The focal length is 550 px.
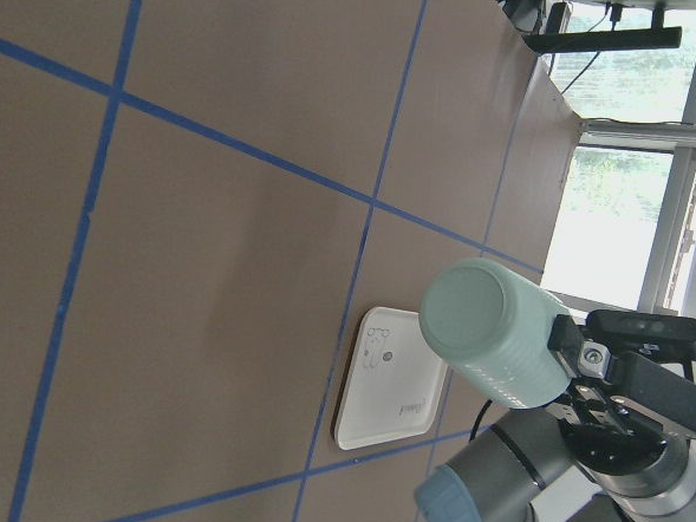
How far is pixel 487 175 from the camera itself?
105.2 centimetres

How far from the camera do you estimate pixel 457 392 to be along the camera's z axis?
115.0 cm

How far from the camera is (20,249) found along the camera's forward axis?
43.6 cm

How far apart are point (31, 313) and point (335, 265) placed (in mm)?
381

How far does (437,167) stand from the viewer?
0.900 metres

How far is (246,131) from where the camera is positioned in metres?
0.583

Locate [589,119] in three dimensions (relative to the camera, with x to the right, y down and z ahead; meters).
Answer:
(0.617, -0.362, 1.396)

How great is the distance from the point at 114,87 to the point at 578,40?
103.3 cm

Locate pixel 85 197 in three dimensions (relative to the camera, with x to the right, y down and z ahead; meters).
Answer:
(-0.221, -0.053, 0.466)

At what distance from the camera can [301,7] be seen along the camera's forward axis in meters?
0.606

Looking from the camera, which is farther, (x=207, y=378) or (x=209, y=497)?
(x=209, y=497)

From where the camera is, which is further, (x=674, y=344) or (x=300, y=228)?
(x=300, y=228)

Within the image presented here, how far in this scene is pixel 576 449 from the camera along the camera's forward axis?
399mm

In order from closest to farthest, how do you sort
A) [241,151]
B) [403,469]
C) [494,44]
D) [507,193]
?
[241,151] < [494,44] < [403,469] < [507,193]

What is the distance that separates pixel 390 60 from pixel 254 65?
242 mm

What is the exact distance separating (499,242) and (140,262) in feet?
2.717

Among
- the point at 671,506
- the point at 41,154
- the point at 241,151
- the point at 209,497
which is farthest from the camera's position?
the point at 209,497

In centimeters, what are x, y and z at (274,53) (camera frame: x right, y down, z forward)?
(-7.8, -22.2, 59.1)

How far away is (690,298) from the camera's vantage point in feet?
7.054

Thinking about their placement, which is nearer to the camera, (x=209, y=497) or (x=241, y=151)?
(x=241, y=151)

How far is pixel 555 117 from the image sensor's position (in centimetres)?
126.7

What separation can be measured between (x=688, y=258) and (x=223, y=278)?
234.9cm

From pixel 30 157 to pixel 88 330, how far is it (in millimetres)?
157
